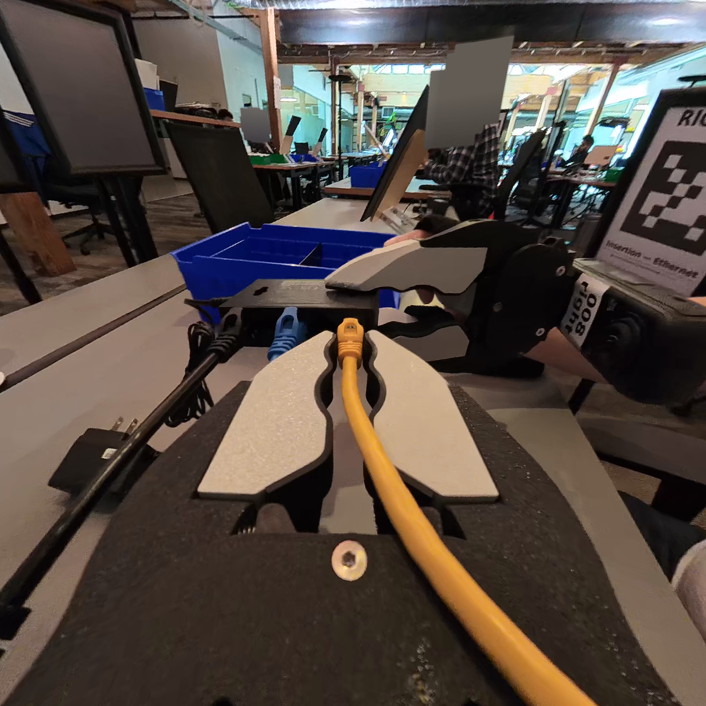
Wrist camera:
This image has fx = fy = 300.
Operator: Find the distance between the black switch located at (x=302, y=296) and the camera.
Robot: The camera sees the black switch located at (x=302, y=296) at a depth of 164mm.
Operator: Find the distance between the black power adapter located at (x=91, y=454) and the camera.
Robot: The camera sees the black power adapter located at (x=91, y=454) at a depth of 210mm.
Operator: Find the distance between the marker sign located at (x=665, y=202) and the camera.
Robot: The camera sees the marker sign located at (x=665, y=202) at a depth of 534mm.
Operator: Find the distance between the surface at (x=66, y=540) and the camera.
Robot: The camera sees the surface at (x=66, y=540) at a depth of 76mm.
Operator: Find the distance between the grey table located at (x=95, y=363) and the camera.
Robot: The camera sees the grey table located at (x=95, y=363) at a depth of 346mm.
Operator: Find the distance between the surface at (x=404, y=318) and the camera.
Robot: The camera sees the surface at (x=404, y=318) at a depth of 218mm.
